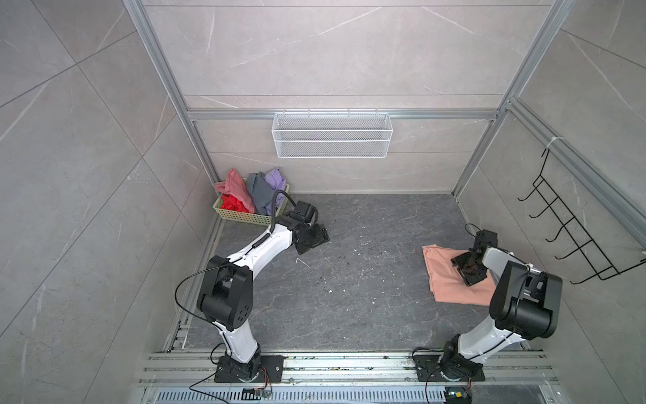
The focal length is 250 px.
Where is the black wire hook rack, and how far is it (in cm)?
(586, 254), 65.5 cm
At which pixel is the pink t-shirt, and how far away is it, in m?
(233, 185), 1.067 m
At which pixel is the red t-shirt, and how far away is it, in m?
(228, 202), 1.011 m
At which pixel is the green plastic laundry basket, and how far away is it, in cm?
(250, 217), 106.5 cm
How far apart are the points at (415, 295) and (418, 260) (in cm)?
15.5
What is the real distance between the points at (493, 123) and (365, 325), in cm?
90.1
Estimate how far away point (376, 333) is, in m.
0.821
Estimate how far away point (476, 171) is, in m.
1.131
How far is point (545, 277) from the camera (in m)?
0.503
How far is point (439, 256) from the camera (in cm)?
97.6
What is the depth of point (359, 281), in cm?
93.5
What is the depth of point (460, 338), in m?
0.659
